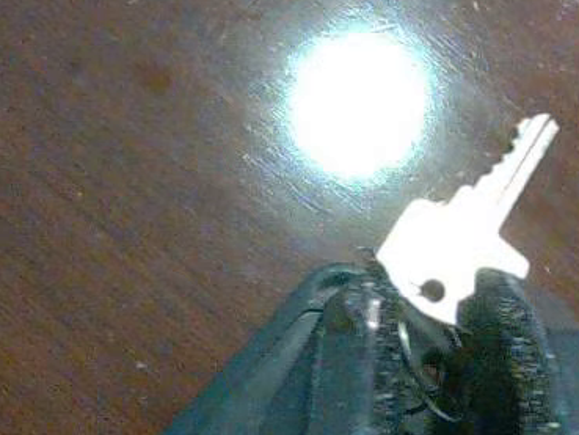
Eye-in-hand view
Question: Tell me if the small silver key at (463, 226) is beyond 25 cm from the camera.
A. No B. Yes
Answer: A

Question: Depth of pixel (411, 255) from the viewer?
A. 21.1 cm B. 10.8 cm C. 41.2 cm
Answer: B

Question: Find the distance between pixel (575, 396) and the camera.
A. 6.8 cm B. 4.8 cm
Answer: A

